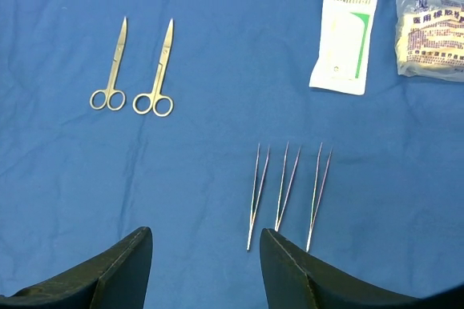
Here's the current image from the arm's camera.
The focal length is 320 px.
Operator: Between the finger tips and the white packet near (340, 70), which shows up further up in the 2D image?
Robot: The white packet near (340, 70)
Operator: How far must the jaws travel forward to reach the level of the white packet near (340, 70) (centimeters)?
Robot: 25.1 cm
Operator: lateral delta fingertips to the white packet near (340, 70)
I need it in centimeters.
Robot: Right 15.5 cm
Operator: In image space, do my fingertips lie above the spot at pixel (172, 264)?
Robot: Yes
